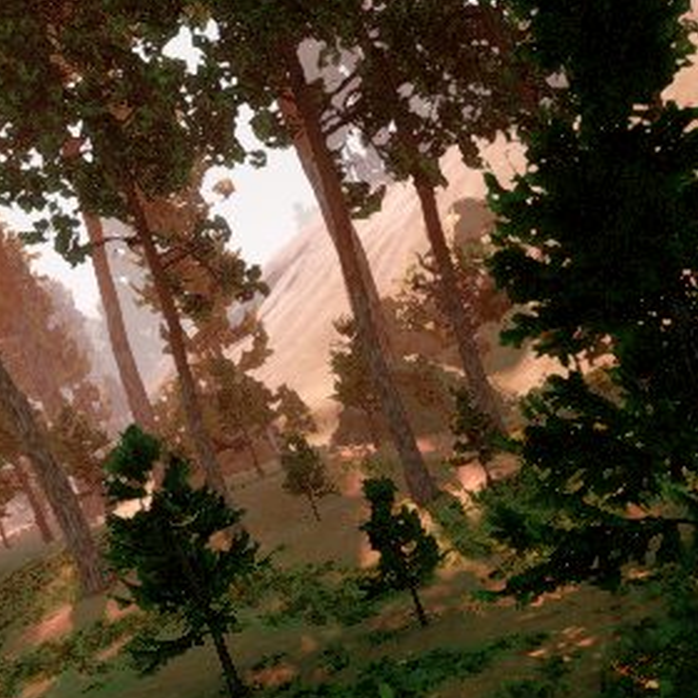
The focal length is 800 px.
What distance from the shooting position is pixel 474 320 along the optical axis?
41890mm

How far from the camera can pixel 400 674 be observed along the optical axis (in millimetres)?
14752

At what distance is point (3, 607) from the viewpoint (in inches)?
1281

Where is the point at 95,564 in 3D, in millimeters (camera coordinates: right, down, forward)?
(-9426, 8408, 30886)

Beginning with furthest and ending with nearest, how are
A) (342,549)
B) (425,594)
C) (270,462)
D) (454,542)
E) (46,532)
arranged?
1. (270,462)
2. (46,532)
3. (342,549)
4. (454,542)
5. (425,594)

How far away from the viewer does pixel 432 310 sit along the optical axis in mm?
52682

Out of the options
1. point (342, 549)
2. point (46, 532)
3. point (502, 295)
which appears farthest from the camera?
point (46, 532)

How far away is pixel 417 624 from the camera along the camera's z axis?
59.0 feet

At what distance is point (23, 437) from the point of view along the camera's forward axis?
3084cm

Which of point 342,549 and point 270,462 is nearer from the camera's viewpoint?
point 342,549

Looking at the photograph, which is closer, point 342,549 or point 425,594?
point 425,594

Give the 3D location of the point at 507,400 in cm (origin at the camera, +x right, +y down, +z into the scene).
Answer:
(828, 282, 4056)

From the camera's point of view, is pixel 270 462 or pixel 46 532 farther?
pixel 270 462

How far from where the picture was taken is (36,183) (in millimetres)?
29164

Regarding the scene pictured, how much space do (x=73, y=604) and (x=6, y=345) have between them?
154 feet

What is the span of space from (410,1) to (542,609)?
61.9ft

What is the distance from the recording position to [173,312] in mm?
31701

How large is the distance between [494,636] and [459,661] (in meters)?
1.31

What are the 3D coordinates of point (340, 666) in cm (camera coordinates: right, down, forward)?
(-18, 704, 1680)

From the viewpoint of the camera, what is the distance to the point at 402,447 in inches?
1103

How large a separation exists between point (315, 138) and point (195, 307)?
8.49 m

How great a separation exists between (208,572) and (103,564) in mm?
14834

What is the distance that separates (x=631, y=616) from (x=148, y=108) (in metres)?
23.1
